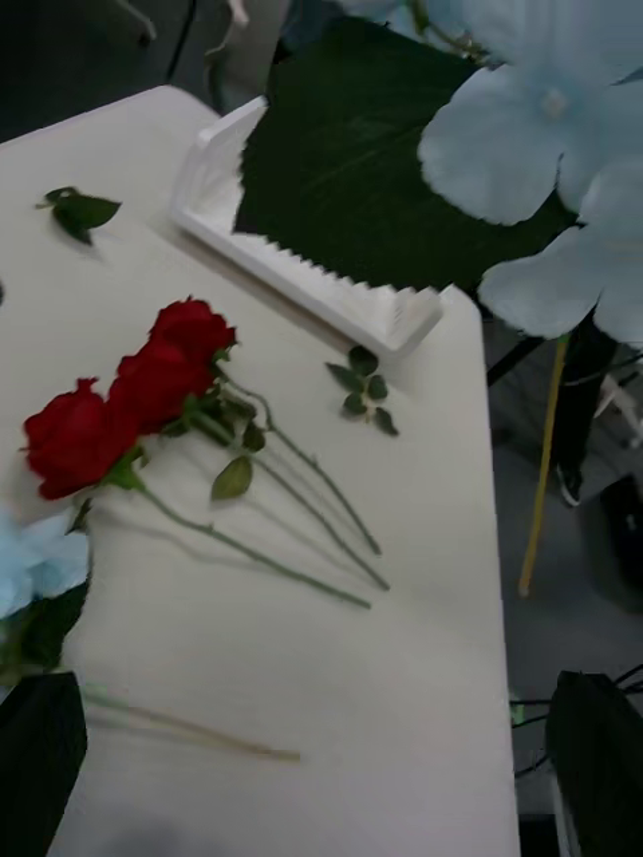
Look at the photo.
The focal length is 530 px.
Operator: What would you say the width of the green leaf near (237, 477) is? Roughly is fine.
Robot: 3 cm
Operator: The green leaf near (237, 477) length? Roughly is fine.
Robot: 5 cm
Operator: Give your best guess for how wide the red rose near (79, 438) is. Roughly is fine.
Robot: 7 cm
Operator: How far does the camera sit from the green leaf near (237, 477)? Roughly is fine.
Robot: 46 cm
